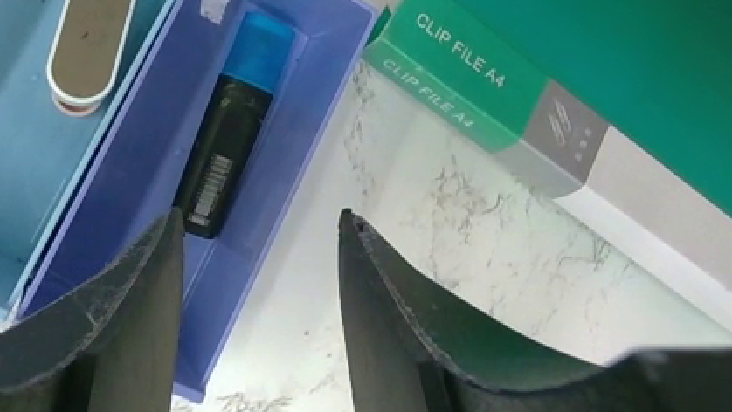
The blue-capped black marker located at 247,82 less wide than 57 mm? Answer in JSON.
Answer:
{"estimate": true}
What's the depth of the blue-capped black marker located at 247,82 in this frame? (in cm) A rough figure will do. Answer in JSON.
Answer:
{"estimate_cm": 31}
